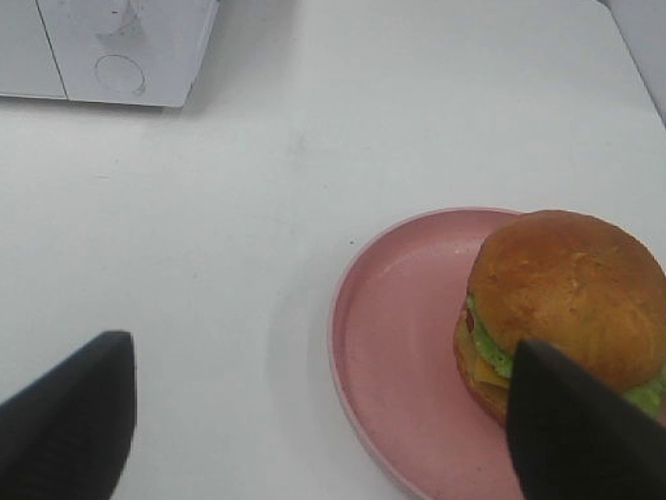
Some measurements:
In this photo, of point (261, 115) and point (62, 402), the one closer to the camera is point (62, 402).
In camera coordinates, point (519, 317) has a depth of 323 mm.
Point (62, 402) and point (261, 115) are 465 mm apart.
